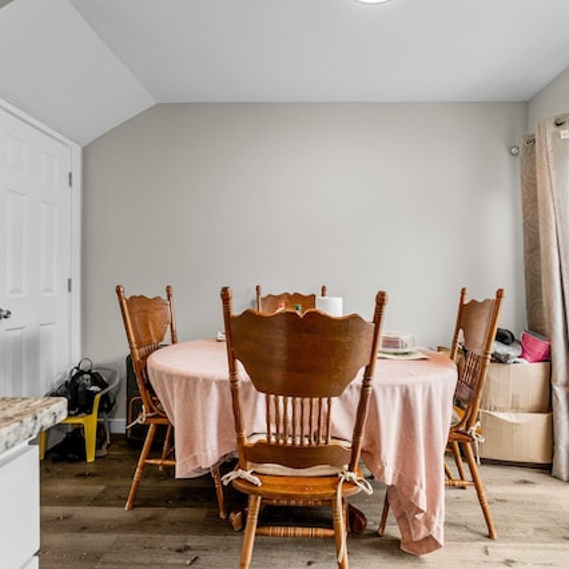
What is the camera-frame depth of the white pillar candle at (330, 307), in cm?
208.4
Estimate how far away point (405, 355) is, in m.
2.070
